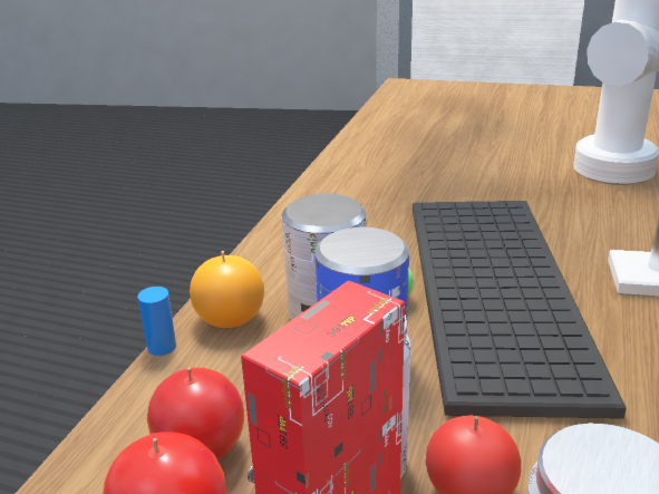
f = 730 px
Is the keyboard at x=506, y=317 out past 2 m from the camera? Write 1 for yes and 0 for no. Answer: 0
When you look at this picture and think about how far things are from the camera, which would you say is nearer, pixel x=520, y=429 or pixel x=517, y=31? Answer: Pretty sure it's pixel x=520, y=429.
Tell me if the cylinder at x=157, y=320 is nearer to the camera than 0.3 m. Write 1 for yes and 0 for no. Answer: 0
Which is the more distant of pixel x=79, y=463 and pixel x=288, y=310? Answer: That would be pixel x=288, y=310.
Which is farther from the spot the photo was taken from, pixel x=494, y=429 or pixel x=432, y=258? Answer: Pixel x=432, y=258 is further away.
